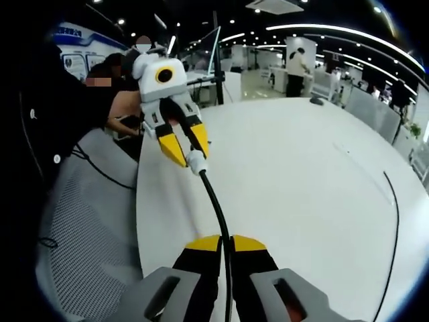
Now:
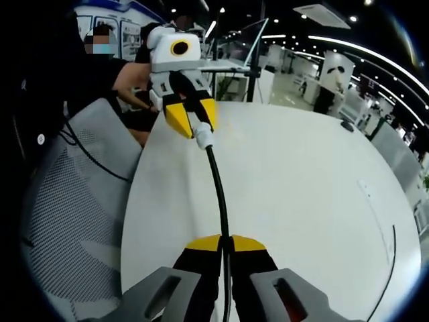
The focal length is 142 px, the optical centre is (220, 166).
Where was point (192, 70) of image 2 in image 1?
moved
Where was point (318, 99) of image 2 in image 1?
[288, 86]
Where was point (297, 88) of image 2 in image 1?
[266, 80]
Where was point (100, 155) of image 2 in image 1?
[105, 172]
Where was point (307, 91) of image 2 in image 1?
[276, 81]
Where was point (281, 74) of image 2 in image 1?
[248, 72]
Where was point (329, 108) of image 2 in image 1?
[301, 91]
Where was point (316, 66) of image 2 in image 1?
[280, 55]
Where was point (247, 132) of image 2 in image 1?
[222, 129]
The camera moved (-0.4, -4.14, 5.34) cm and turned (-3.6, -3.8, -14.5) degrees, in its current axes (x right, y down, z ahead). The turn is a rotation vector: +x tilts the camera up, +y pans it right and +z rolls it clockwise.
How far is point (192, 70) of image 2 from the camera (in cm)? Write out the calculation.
Match in image 1: it moved, so can't triangulate
Depth ≈ 19.2 cm
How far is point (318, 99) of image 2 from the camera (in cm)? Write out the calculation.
Match in image 1: (288, 86)
Lens distortion: too large to triangulate
Depth ≈ 252.5 cm
